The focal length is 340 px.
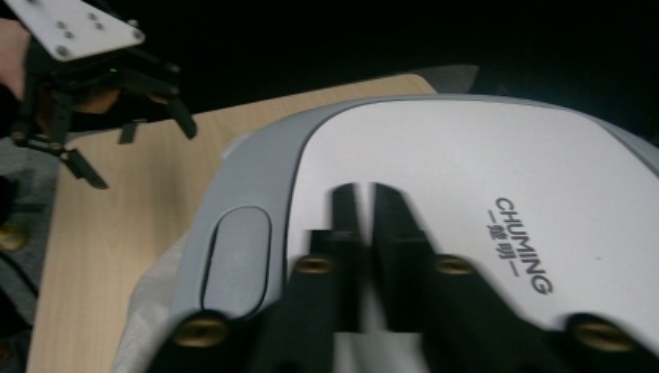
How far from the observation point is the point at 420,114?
6.29 inches

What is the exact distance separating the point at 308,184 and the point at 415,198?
0.042m

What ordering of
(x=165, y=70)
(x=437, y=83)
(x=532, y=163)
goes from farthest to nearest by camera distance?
(x=437, y=83) > (x=165, y=70) > (x=532, y=163)

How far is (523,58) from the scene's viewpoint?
56.75 inches

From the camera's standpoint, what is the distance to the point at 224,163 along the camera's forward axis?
0.479ft

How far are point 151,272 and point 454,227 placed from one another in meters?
0.118

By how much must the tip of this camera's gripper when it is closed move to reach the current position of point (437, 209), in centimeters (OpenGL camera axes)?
(2.8, 0.1, -0.2)

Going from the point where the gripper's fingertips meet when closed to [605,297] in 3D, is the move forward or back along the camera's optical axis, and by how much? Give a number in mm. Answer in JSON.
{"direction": "back", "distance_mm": 27}

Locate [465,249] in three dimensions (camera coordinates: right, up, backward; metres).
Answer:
(0.038, -0.017, -0.093)

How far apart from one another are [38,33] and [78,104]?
8.4 cm

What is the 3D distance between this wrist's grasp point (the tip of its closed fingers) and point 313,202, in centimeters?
1.7

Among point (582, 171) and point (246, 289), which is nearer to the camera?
point (246, 289)

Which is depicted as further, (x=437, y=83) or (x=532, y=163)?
(x=437, y=83)

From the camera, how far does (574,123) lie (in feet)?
0.518

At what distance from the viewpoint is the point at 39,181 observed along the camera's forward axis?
1.281 m

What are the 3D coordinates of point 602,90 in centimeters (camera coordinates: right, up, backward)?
(107.1, 37.9, -130.7)

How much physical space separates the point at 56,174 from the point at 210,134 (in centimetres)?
118.6

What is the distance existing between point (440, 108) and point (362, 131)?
0.140 feet

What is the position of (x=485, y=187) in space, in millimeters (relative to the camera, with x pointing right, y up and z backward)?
(61, 0, -130)

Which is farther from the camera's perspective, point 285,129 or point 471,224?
point 285,129

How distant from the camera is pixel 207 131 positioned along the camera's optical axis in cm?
51.8

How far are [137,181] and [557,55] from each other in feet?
5.184

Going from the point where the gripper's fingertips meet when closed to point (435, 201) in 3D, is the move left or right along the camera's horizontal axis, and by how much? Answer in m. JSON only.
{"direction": "right", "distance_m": 0.028}

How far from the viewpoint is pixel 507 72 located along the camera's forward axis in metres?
1.522

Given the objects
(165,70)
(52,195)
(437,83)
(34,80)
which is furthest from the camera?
(437,83)

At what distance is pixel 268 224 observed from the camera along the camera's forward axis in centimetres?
11.9

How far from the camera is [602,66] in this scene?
126.7 cm
